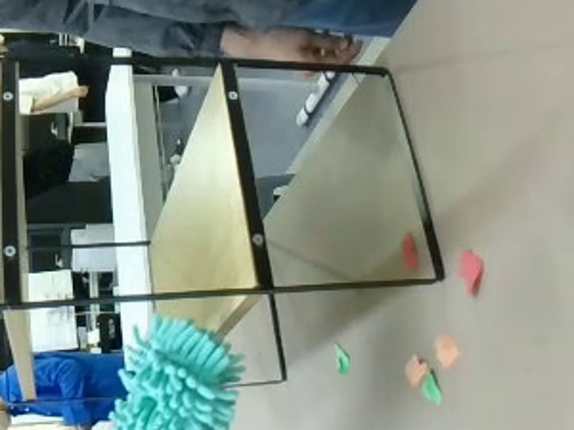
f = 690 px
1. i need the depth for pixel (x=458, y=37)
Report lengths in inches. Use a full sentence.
Along the camera's viewing axis, pixel (x=458, y=37) is 20.6 in out.
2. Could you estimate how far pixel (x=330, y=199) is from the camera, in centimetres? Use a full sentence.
The depth of pixel (x=330, y=199) is 75.8 cm.
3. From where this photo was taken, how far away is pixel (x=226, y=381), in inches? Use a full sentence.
The range from the camera to pixel (x=226, y=381) is 21.0 in.
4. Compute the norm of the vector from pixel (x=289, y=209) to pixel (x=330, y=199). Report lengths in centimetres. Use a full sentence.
The distance separating pixel (x=289, y=209) and pixel (x=330, y=199) is roughly 12.1 cm.
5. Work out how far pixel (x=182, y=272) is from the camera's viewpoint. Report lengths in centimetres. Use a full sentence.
The z-distance from the camera to pixel (x=182, y=272) is 70.6 cm.
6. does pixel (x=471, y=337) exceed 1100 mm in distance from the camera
no
